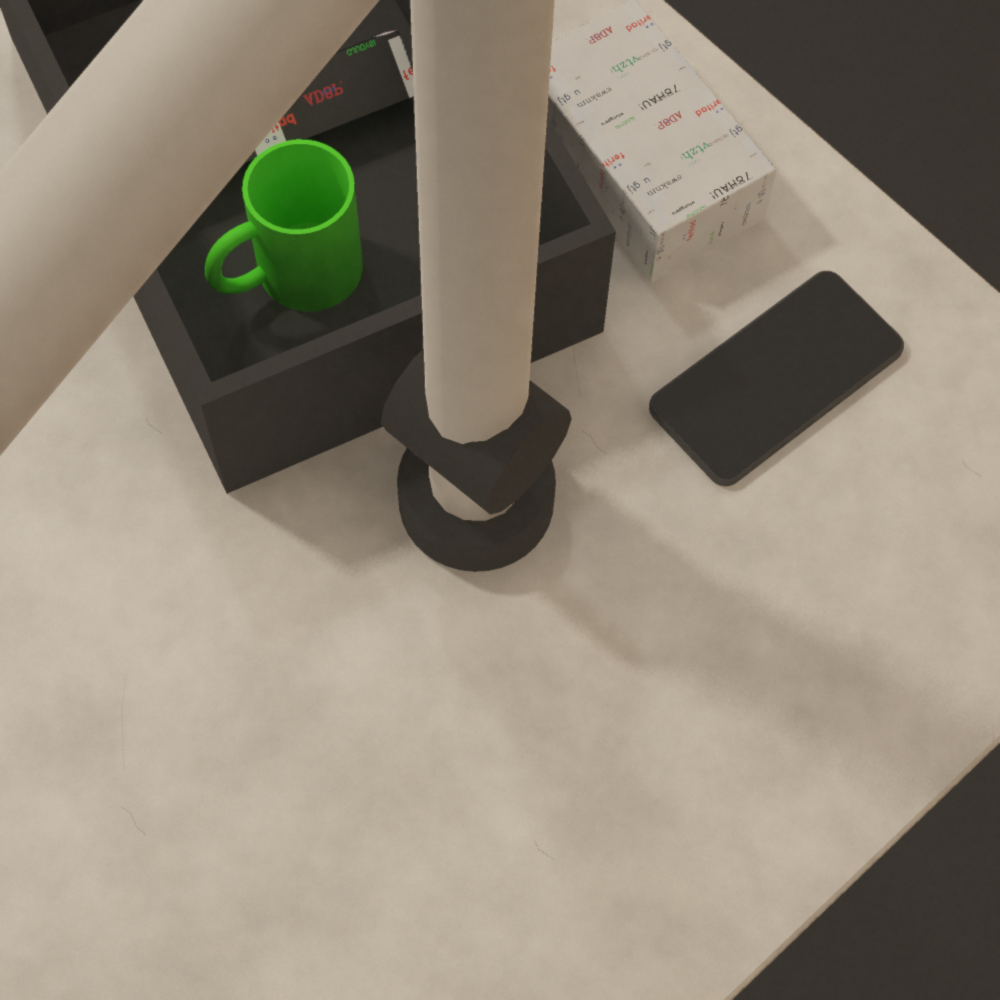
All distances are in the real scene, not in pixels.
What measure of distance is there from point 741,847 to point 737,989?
79mm

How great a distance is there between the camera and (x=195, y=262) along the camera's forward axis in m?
1.237

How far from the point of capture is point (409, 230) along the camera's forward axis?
4.097 feet

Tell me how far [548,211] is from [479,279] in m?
0.318

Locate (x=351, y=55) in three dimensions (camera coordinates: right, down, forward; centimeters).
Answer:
(-9.6, -28.7, 124.0)

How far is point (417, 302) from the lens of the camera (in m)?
1.093

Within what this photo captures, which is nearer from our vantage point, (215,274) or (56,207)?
(56,207)

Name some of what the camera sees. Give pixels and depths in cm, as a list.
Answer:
- phone (775, 377): 120.2 cm

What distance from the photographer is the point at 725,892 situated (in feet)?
3.536

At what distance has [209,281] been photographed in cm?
117.5

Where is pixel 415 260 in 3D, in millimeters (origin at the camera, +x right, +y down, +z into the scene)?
(-55, -155, 1240)

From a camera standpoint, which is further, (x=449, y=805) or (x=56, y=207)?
(x=449, y=805)

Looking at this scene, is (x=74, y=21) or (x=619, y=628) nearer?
(x=619, y=628)

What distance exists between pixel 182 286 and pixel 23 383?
65.1cm

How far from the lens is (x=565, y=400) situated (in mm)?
1203

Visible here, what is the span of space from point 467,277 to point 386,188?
40.1 cm

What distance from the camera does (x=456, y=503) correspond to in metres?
1.114

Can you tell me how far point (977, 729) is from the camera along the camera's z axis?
111.8 centimetres
